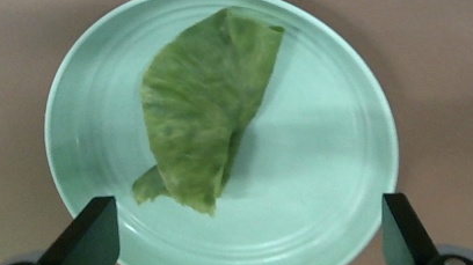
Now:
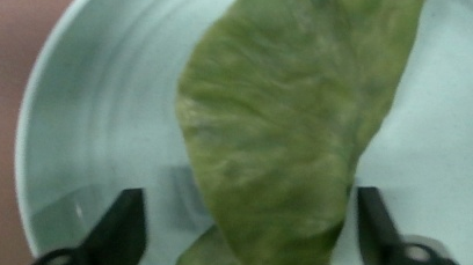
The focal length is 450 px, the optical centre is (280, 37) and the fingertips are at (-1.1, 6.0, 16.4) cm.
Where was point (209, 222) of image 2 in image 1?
[154, 162]
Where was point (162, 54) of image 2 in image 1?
[136, 59]
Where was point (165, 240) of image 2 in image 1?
[127, 168]
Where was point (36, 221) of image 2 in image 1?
[53, 147]
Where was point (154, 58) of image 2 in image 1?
[131, 60]
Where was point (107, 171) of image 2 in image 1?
[97, 122]
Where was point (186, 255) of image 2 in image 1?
[139, 180]
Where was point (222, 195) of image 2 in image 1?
[160, 143]
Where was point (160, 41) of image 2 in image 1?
[135, 51]
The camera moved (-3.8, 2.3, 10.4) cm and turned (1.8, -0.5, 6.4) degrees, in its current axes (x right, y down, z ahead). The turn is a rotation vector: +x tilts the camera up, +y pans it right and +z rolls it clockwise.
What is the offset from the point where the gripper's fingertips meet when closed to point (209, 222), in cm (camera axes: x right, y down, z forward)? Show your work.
Match in image 1: (154, 162)
Lens distortion: small, but there's too little parallax to triangulate reliably
Depth ~ 16.6 cm
Right of the camera = (x - centre x) * depth / focal length = (209 - 280) * 16.6 / 450 = -2.6 cm
Down from the camera = (y - centre y) * depth / focal length = (222 - 37) * 16.6 / 450 = 6.8 cm
From the fingertips = (right, down, depth) - fingertips = (-2.6, 6.8, 16.6) - (-1.1, 6.0, 16.4) = (-1.5, 0.8, 0.2) cm
Would the fingertips close on that exact spot? yes
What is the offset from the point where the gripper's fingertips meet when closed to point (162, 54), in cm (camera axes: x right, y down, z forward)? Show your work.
Match in image 1: (136, 59)
Lens distortion: small
With the camera's turn undone = (136, 59) rotated by (-1.8, 0.5, -6.4) degrees = (144, 89)
Disparity in y = 89 - 54 = 35 px
Pixels from centre = 89 - 37 = 52 px
Depth = (focal length * move down - pixels from centre * move ahead) / disparity = (450 * 2.3 - 52 * 10.4) / 35 = (1035 - 540.8) / 35 = 494.2 / 35 = 14.1 cm
Right of the camera = (x - centre x) * depth / focal length = (162 - 280) * 14.1 / 450 = -3.7 cm
Down from the camera = (y - centre y) * depth / focal length = (54 - 37) * 14.1 / 450 = 0.5 cm
From the fingertips = (right, down, depth) - fingertips = (-3.7, 0.5, 14.1) - (-1.1, 6.0, 16.4) = (-2.6, -5.5, -2.3) cm
Would the fingertips close on that exact spot? no
